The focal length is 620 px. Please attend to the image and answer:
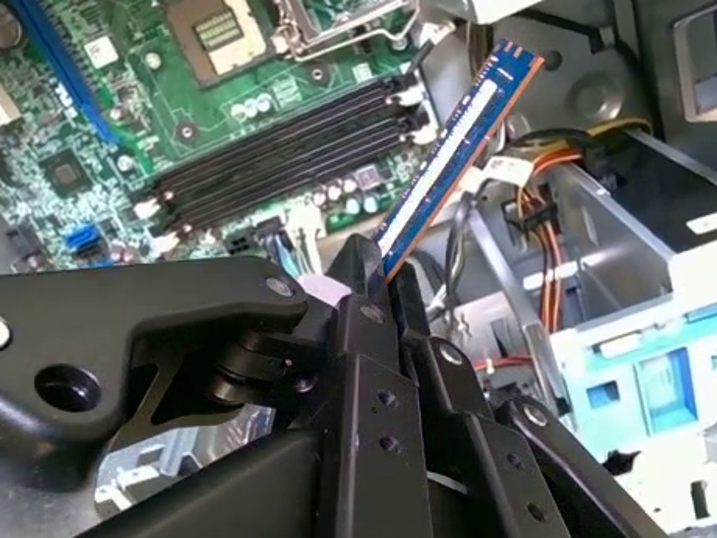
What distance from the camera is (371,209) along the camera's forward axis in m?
0.341

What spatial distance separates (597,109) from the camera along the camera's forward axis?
340 mm

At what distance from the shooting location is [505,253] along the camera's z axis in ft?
1.211

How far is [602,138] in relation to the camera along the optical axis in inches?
12.13

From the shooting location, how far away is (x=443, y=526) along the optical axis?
0.265 feet

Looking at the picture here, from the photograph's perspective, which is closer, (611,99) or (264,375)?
(264,375)

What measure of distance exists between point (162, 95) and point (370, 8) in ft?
0.375

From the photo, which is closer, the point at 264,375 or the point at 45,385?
the point at 45,385

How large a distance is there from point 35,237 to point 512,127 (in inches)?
10.77

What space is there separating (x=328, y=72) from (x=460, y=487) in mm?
264

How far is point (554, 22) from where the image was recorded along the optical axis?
1.042ft

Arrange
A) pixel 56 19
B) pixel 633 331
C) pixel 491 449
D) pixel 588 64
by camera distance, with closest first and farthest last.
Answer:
pixel 491 449 → pixel 633 331 → pixel 56 19 → pixel 588 64

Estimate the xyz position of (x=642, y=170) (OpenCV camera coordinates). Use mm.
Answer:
(123, -42, 272)

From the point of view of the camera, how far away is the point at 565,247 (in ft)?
1.213

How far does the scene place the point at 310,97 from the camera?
0.322 meters

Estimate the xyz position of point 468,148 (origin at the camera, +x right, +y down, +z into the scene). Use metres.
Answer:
(0.026, -0.028, 0.147)

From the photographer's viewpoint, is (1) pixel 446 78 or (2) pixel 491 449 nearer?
(2) pixel 491 449

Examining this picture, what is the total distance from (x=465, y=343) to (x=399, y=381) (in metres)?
0.248

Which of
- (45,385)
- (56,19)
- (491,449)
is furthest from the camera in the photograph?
(56,19)

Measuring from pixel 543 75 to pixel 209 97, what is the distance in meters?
0.175

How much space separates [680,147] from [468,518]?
0.290 metres

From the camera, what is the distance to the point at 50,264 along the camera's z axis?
0.354 metres

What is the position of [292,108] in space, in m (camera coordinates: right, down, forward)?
(-0.034, -0.083, 0.324)
